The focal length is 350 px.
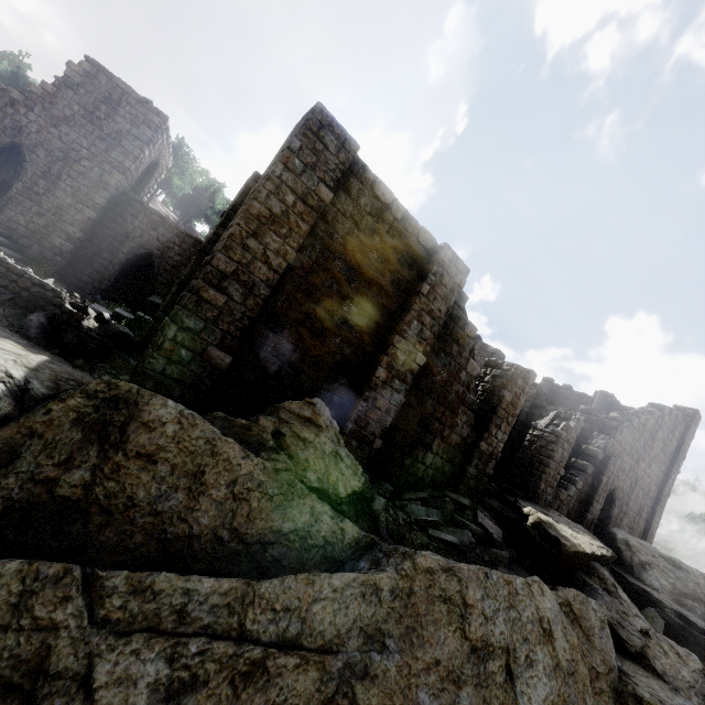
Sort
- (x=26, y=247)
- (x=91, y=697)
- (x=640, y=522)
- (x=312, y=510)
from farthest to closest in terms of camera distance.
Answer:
(x=640, y=522) > (x=26, y=247) > (x=312, y=510) > (x=91, y=697)

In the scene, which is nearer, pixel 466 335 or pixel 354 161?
pixel 354 161

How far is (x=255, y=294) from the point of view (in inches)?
295

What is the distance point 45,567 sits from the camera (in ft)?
11.6

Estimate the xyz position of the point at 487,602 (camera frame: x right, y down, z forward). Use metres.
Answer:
(2.29, 4.24, 5.99)

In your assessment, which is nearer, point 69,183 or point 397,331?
point 397,331

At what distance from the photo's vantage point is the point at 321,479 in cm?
624

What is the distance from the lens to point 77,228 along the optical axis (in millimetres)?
18188

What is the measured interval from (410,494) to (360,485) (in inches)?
162

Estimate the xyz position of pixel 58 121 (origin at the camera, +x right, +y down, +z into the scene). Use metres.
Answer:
(-14.64, -11.51, 17.58)

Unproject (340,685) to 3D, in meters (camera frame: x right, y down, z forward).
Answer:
(-0.15, 4.25, 4.50)

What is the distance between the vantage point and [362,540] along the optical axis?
6.11 meters

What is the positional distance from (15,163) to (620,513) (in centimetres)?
4006

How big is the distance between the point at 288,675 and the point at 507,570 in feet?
22.5

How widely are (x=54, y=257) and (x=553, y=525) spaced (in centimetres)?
2428

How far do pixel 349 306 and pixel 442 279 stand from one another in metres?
2.98

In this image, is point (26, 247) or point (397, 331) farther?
point (26, 247)

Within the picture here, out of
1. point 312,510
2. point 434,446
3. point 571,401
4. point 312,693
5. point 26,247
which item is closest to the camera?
point 312,693

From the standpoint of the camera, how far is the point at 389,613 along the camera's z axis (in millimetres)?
5238

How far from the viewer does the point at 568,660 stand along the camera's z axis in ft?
21.2

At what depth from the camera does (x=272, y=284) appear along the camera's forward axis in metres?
7.64

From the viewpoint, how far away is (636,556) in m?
15.8

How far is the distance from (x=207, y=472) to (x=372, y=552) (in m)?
3.07
